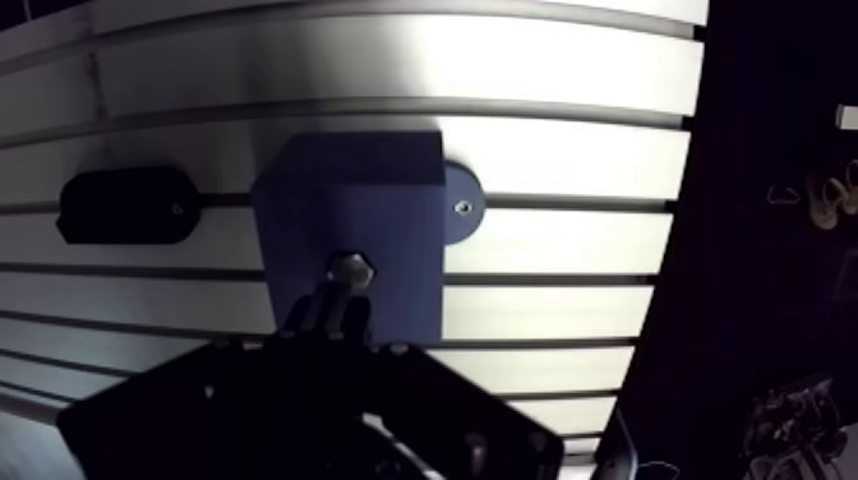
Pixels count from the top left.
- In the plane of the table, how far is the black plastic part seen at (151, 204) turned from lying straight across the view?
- 2 deg
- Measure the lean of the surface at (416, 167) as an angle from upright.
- 0 deg
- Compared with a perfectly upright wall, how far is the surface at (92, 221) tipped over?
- 80 deg
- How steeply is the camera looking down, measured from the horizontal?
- 61 deg
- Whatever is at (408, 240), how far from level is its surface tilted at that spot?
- 2 deg
